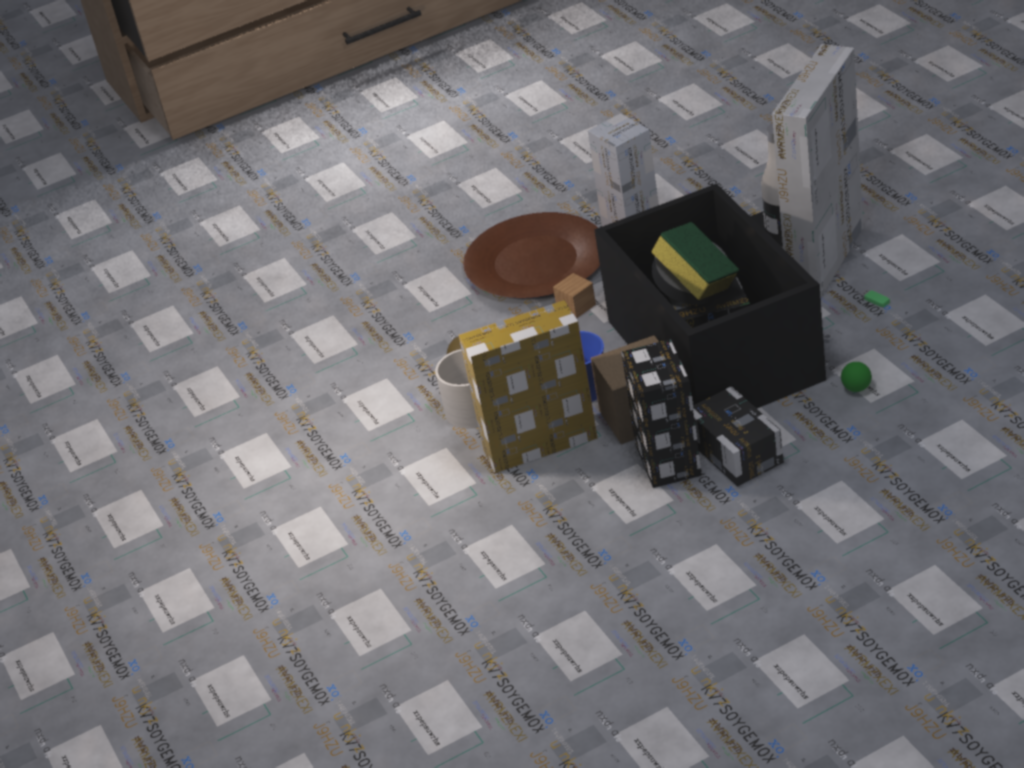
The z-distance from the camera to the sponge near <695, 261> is 2.8 m.
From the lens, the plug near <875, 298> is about 2.9 m away.
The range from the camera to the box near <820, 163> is 2.8 m.
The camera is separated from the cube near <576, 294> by 3.0 m.
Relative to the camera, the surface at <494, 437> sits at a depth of 2.7 m.
